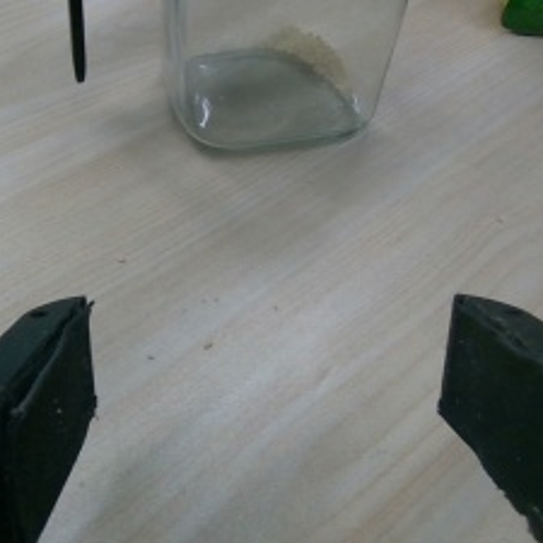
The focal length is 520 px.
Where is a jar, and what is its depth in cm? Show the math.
Pixel: (276, 63)
Edges: (165, 74), (384, 74)
Span in the image = 384 − 165 = 219 px
Physical span ≈ 9.3 cm
Distance = focal length × physical span / span in the image = 520 × 9.3 / 219 = 22.1 cm
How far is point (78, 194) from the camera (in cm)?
17.3
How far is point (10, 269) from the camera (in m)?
0.154
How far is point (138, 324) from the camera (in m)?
0.145
